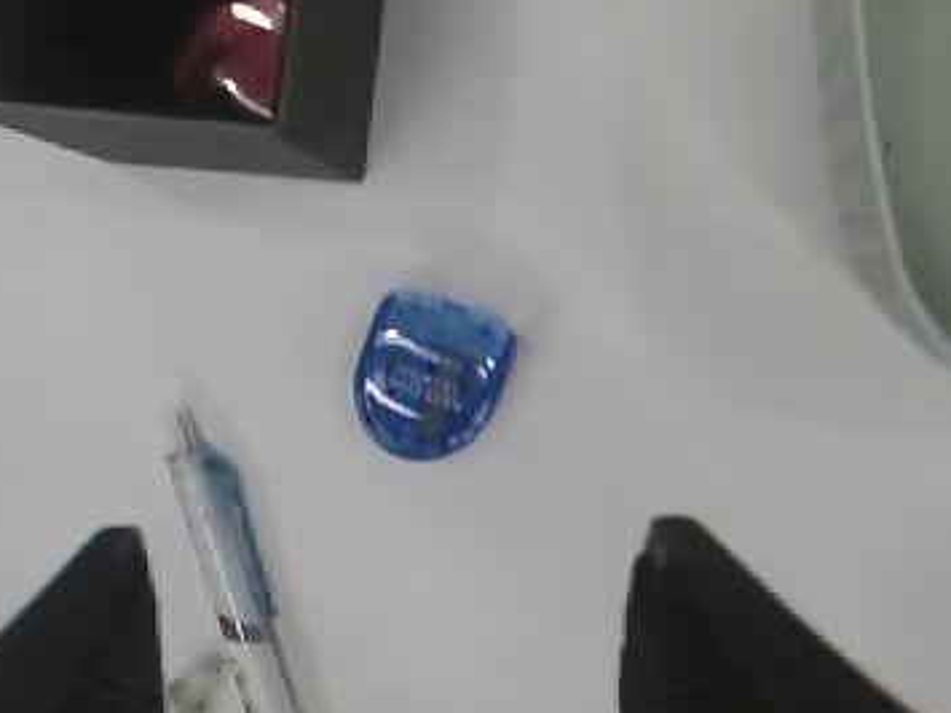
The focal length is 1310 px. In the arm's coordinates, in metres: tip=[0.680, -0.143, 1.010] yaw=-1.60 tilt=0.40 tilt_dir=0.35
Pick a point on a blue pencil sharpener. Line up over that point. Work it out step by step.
Blue pencil sharpener: pixel (432, 379)
Going straight down, the gripper lands at: (493, 341)
Gap right in the image ~ -0.015 m
Gap up in the image ~ -0.008 m
Image right, in the arm's axes = (cos(yaw), sin(yaw)) = (cos(-1.60), sin(-1.60)) = (-0.029, -1.000)
Image up, in the arm's axes = (-sin(yaw), cos(yaw)) = (1.000, -0.029)
Move = gap right * image right + gap up * image up = -0.015 * (-0.029, -1.000) + (-0.008) * (1.000, -0.029) = (-0.008, 0.015) m
Target = tip + move = (0.680, -0.143) + (-0.008, 0.015) = (0.672, -0.128) m
Distance to move = sqrt((-0.008)**2 + 0.015**2) = 0.017 m
Lined up before the move (within 0.02 m)? 0.017 < 0.02, so yes
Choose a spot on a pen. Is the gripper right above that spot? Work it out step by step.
Pen: pixel (253, 682)
Going straight down, the gripper lands at: (493, 341)
Gap right in the image ~ -0.062 m
Gap up in the image ~ -0.086 m
Image right, in the arm's axes = (cos(yaw), sin(yaw)) = (cos(-1.60), sin(-1.60)) = (-0.029, -1.000)
Image up, in the arm's axes = (-sin(yaw), cos(yaw)) = (1.000, -0.029)
Move = gap right * image right + gap up * image up = -0.062 * (-0.029, -1.000) + (-0.086) * (1.000, -0.029) = (-0.084, 0.064) m
Target = tip + move = (0.680, -0.143) + (-0.084, 0.064) = (0.596, -0.079) m
Distance to move = sqrt((-0.084)**2 + 0.064**2) = 0.106 m
Lined up (within 0.02 m)? 0.106 >= 0.02, so no
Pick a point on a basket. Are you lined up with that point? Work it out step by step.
Basket: pixel (850, 95)
Going straight down, the gripper lands at: (493, 341)
Gap right in the image ~ 0.070 m
Gap up in the image ~ 0.054 m
Image right, in the arm's axes = (cos(yaw), sin(yaw)) = (cos(-1.60), sin(-1.60)) = (-0.029, -1.000)
Image up, in the arm's axes = (-sin(yaw), cos(yaw)) = (1.000, -0.029)
Move = gap right * image right + gap up * image up = 0.070 * (-0.029, -1.000) + 0.054 * (1.000, -0.029) = (0.052, -0.072) m
Target = tip + move = (0.680, -0.143) + (0.052, -0.072) = (0.732, -0.215) m
Distance to move = sqrt(0.052**2 + (-0.072)**2) = 0.089 m
Lined up (within 0.02 m)? 0.089 >= 0.02, so no
